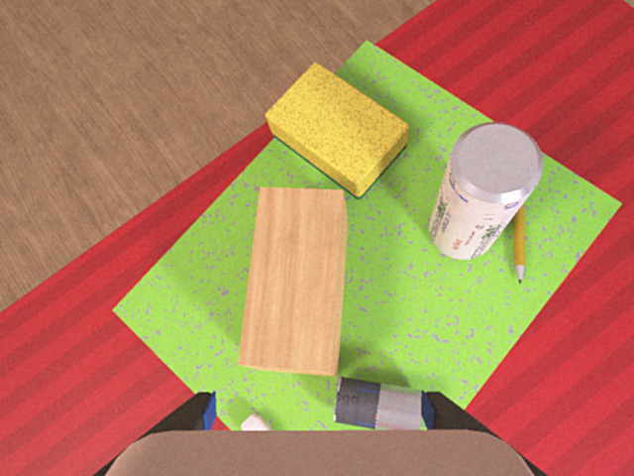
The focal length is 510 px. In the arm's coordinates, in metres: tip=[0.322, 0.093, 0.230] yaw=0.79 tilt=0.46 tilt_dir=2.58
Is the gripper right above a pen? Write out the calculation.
Pen: at (519, 242)
Where the gripper would land: (350, 400)
Gap right in the image: about 0.137 m
Gap up in the image: about 0.119 m
Image right, in the arm's axes = (cos(yaw), sin(yaw)) = (cos(0.79), sin(0.79)) = (0.704, 0.710)
Image up, in the arm's axes = (-sin(yaw), cos(yaw)) = (-0.710, 0.704)
Move = gap right * image right + gap up * image up = 0.137 * (0.704, 0.710) + 0.119 * (-0.710, 0.704) = (0.012, 0.181) m
Goal = tip + move = (0.322, 0.093) + (0.012, 0.181) = (0.334, 0.274) m
Distance to move = sqrt(0.012^2 + 0.181^2) = 0.181 m
Lined up (within 0.02 m)? 0.181 >= 0.02, so no
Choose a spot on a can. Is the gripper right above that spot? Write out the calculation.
Can: at (483, 187)
Where the gripper would land: (350, 400)
Gap right in the image: about 0.085 m
Gap up in the image: about 0.116 m
Image right, in the arm's axes = (cos(yaw), sin(yaw)) = (cos(0.79), sin(0.79)) = (0.704, 0.710)
Image up, in the arm's axes = (-sin(yaw), cos(yaw)) = (-0.710, 0.704)
Move = gap right * image right + gap up * image up = 0.085 * (0.704, 0.710) + 0.116 * (-0.710, 0.704) = (-0.023, 0.142) m
Goal = tip + move = (0.322, 0.093) + (-0.023, 0.142) = (0.299, 0.235) m
Distance to move = sqrt((-0.023)^2 + 0.142^2) = 0.144 m
Lined up (within 0.02 m)? 0.144 >= 0.02, so no
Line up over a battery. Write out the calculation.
Battery: at (377, 406)
Where the gripper would land: (350, 400)
Gap right in the image: about 0.020 m
Gap up in the image: about -0.004 m
Image right, in the arm's axes = (cos(yaw), sin(yaw)) = (cos(0.79), sin(0.79)) = (0.704, 0.710)
Image up, in the arm's axes = (-sin(yaw), cos(yaw)) = (-0.710, 0.704)
Move = gap right * image right + gap up * image up = 0.020 * (0.704, 0.710) + (-0.004) * (-0.710, 0.704) = (0.017, 0.011) m
Goal = tip + move = (0.322, 0.093) + (0.017, 0.011) = (0.339, 0.104) m
Distance to move = sqrt(0.017^2 + 0.011^2) = 0.02025 m
Lined up to begin with (within 0.02 m)? 0.02025 >= 0.02, so no
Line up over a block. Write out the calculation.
Block: at (295, 282)
Where the gripper would land: (350, 400)
Gap right in the image: about -0.034 m
Gap up in the image: about 0.078 m
Image right, in the arm's axes = (cos(yaw), sin(yaw)) = (cos(0.79), sin(0.79)) = (0.704, 0.710)
Image up, in the arm's axes = (-sin(yaw), cos(yaw)) = (-0.710, 0.704)
Move = gap right * image right + gap up * image up = -0.034 * (0.704, 0.710) + 0.078 * (-0.710, 0.704) = (-0.079, 0.031) m
Goal = tip + move = (0.322, 0.093) + (-0.079, 0.031) = (0.243, 0.124) m
Distance to move = sqrt((-0.079)^2 + 0.031^2) = 0.085 m
Lined up to begin with (within 0.02 m)? 0.085 >= 0.02, so no
